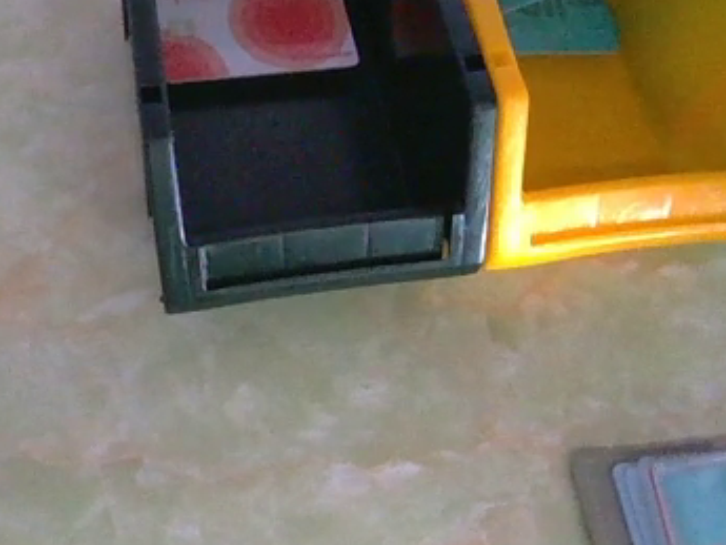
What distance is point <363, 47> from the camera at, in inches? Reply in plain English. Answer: I'd say 14.8 in.
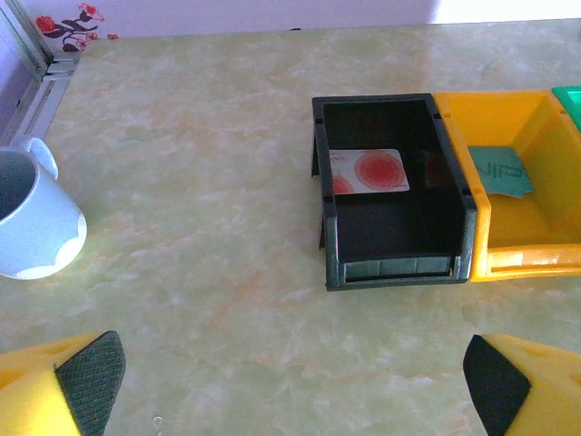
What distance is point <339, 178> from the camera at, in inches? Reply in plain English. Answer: I'd say 14.8 in.
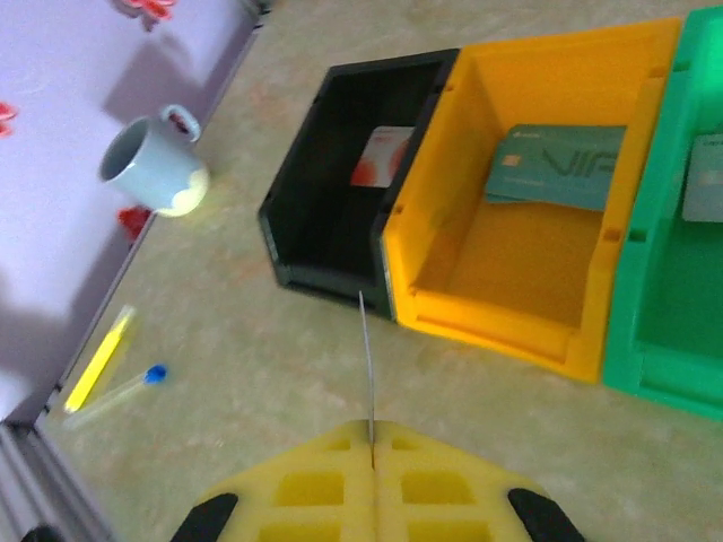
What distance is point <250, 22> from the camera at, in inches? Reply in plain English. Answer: I'd say 29.1 in.
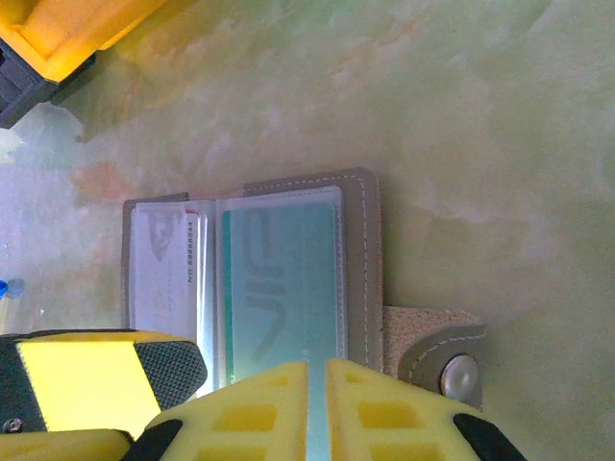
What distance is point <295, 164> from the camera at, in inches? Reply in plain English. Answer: I'd say 5.3 in.
